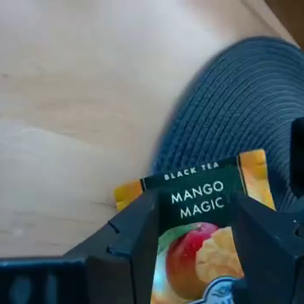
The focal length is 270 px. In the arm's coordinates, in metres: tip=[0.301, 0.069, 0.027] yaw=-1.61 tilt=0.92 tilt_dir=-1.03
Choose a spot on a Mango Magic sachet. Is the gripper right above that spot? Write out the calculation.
Mango Magic sachet: at (209, 220)
Going straight down, the gripper lands at: (192, 202)
Gap right in the image ≈ 0.005 m
Gap up in the image ≈ -0.007 m
Image right, in the arm's axes = (cos(yaw), sin(yaw)) = (cos(-1.61), sin(-1.61)) = (-0.039, -0.999)
Image up, in the arm's axes = (-sin(yaw), cos(yaw)) = (0.999, -0.039)
Move = gap right × image right + gap up × image up = 0.005 × (-0.039, -0.999) + (-0.007) × (0.999, -0.039) = (-0.007, -0.005) m
New position = tip + move = (0.301, 0.069) + (-0.007, -0.005) = (0.294, 0.064) m
Distance to move = √((-0.007)² + (-0.005)²) = 0.009 m
Lined up (within 0.02 m)? 0.009 < 0.02, so yes
